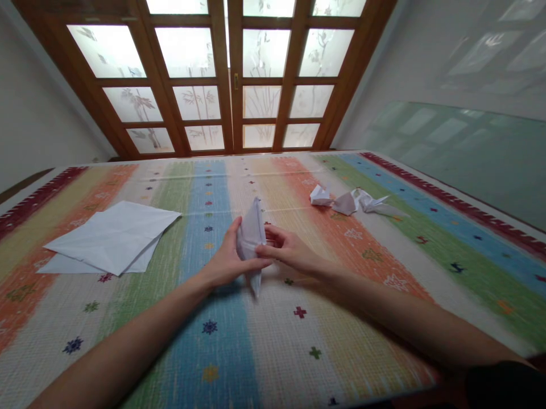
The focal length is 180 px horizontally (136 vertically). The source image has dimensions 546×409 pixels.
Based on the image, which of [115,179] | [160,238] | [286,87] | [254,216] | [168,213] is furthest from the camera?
[286,87]

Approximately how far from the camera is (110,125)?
1544 millimetres

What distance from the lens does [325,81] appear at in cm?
177.0

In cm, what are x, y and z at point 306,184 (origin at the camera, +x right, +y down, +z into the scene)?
(11.0, -9.2, 63.5)

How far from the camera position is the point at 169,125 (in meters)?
1.70

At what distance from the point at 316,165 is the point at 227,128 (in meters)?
1.64

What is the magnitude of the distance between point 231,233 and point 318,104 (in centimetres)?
224.5

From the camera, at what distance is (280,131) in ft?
6.90

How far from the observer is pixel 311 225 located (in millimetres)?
471

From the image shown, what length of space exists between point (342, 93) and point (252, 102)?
892 millimetres

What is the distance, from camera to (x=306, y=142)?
2.31 metres

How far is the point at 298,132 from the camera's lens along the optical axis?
7.145 ft

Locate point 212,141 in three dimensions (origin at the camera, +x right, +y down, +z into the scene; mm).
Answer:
(-725, -996, 2019)

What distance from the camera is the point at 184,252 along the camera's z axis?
35.6 cm

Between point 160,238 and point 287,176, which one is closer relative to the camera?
point 160,238

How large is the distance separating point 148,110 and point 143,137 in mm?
393

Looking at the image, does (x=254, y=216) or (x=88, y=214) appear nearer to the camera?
(x=254, y=216)

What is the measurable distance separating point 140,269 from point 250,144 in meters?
2.17

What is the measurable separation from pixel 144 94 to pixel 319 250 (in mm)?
2149

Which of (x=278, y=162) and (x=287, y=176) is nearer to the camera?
(x=287, y=176)

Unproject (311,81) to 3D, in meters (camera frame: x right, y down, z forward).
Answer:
(0.344, -1.528, 1.754)

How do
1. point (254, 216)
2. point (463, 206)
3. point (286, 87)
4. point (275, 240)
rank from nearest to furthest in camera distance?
1. point (254, 216)
2. point (275, 240)
3. point (463, 206)
4. point (286, 87)

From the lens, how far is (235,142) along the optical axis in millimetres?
2114
